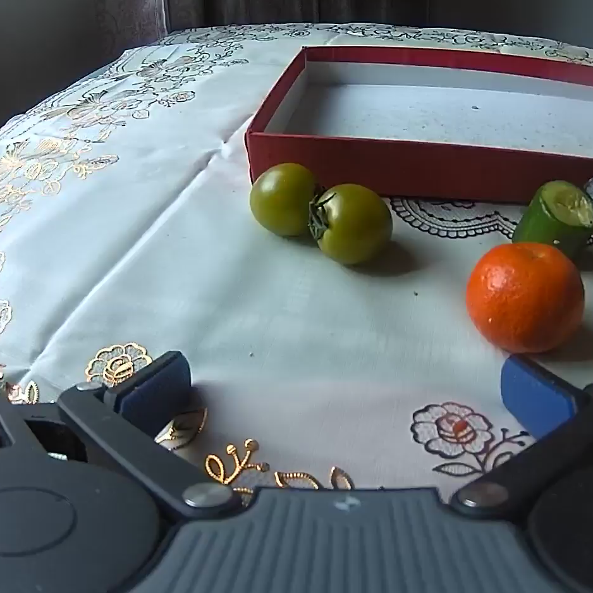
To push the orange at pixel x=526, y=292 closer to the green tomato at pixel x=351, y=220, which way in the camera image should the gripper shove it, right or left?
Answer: left
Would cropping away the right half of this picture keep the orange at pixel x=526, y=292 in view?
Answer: no
